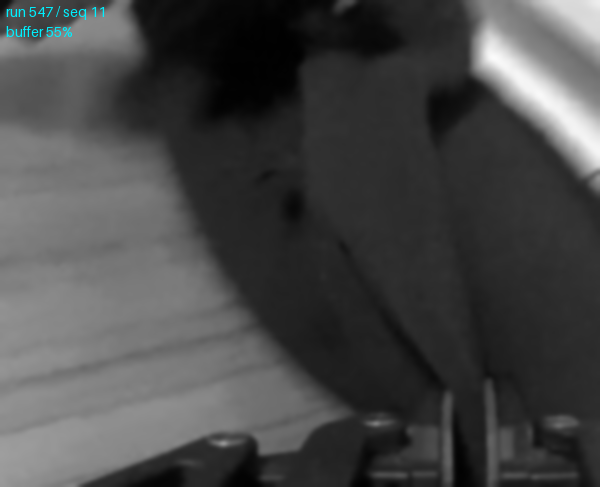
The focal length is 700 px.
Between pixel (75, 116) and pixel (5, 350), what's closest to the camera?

pixel (5, 350)

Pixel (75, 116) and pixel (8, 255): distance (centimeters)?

9.4

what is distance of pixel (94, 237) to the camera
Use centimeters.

26.2

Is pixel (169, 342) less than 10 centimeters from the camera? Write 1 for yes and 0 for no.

0

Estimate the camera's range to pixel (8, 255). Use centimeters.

24.5

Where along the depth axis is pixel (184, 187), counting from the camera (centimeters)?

29.1

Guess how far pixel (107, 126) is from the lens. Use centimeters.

31.5

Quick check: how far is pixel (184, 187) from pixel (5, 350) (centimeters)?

10.8

